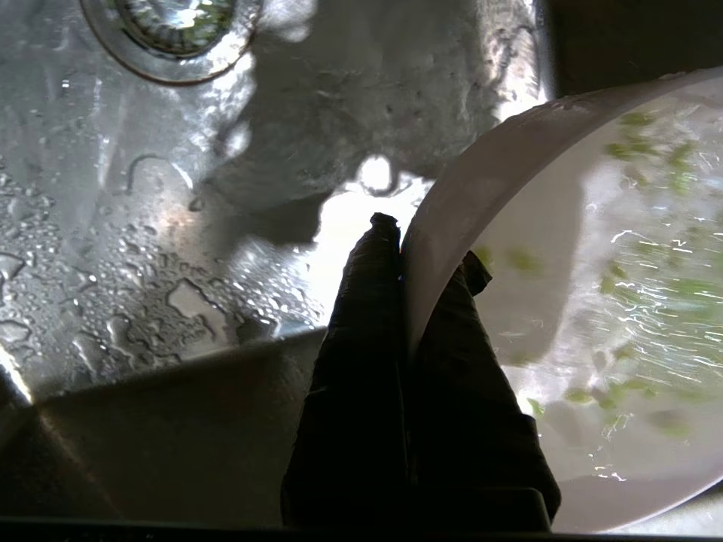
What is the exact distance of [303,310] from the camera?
0.43m

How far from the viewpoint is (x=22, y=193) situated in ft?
1.22

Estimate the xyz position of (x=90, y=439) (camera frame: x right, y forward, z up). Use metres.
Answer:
(-0.217, 0.387, -0.136)

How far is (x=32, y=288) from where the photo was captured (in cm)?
40.1

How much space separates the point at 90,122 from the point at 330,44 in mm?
183

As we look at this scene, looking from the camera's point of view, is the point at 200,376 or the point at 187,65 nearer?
the point at 187,65

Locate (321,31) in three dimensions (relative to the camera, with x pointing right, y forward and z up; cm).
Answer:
(-2.7, 34.1, 16.5)

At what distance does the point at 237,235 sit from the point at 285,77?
127 millimetres

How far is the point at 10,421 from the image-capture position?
0.42 meters

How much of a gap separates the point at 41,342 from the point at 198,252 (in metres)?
0.17

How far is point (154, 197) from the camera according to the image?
0.38 m

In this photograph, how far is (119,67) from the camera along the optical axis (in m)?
0.34

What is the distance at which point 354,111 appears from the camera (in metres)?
0.36

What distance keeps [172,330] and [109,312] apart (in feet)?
0.18

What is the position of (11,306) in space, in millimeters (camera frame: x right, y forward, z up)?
(-294, 405, -29)

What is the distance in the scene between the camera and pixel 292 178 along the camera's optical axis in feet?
1.25

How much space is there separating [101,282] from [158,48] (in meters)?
0.19

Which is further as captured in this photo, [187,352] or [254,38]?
[187,352]

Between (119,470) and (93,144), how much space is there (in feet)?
0.79

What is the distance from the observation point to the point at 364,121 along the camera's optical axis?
14.47 inches

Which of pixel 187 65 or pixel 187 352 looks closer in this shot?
pixel 187 65
